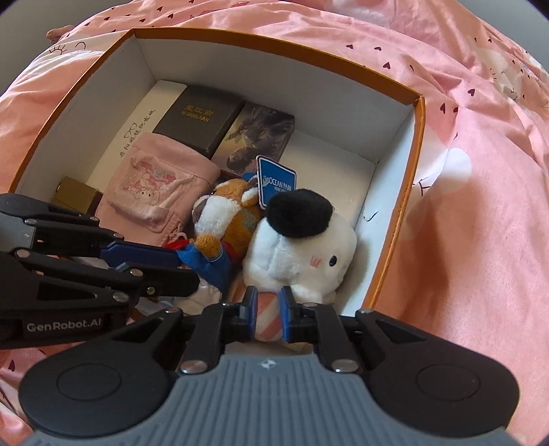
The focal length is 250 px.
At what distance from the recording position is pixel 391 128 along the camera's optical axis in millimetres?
200

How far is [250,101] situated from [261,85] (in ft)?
0.111

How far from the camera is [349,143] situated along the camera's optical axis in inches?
9.89

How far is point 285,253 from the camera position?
0.520 feet

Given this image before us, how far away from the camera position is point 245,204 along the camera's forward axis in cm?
18.3

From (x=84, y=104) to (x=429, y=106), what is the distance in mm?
387

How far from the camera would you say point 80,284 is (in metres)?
0.084

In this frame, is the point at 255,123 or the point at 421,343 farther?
the point at 255,123

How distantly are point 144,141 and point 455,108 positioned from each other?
0.376 metres

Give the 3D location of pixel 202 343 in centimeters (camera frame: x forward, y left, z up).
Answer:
(6.9, 2.0, -3.3)

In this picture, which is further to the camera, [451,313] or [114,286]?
[451,313]

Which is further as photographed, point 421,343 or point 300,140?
point 300,140

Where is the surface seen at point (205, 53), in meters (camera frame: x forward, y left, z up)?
(0.205, 0.064, 0.176)

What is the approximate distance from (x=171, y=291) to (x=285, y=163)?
0.177 metres

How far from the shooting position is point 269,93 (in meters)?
0.234

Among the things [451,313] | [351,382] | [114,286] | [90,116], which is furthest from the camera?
[90,116]

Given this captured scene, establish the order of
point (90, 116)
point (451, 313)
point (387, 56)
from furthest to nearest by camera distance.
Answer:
1. point (387, 56)
2. point (90, 116)
3. point (451, 313)

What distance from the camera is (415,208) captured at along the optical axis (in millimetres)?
231

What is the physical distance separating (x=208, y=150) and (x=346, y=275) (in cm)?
16.7

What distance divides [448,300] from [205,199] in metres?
0.194

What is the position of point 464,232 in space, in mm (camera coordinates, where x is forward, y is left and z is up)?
(162, -155, -1)

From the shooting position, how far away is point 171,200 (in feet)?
0.638

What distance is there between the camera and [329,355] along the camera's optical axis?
6.1 centimetres
